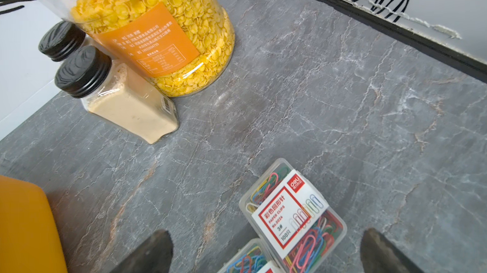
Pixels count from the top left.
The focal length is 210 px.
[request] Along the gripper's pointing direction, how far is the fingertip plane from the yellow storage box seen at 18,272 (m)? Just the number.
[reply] 0.03
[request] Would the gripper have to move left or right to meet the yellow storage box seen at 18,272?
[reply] left
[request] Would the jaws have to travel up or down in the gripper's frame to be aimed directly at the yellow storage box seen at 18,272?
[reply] down
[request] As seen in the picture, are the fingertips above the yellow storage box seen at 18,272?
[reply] yes
